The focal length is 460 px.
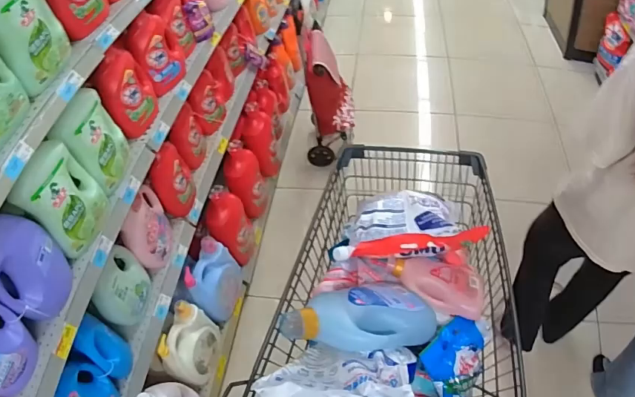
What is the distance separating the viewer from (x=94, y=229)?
0.966 m

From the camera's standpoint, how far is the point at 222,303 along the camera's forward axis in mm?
1551

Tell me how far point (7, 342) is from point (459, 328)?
94.1 centimetres

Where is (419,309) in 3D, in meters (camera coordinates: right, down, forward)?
(0.208, 0.219, 0.888)

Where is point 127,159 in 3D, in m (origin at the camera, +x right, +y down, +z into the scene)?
(-0.489, -0.110, 1.116)

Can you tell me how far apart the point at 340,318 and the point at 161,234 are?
0.713 m

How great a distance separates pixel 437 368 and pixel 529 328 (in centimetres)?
74.0

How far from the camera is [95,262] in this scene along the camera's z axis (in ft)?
3.140

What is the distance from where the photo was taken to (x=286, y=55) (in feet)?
7.730

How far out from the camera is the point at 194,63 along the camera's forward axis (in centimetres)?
144.0

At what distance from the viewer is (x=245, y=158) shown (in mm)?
1749

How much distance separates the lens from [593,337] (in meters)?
1.537

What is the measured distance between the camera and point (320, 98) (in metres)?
1.912

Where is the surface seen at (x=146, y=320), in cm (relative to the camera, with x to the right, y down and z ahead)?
(-48.4, 34.2, 119.7)

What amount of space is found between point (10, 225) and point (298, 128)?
6.053 feet

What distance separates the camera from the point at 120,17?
102.2 centimetres
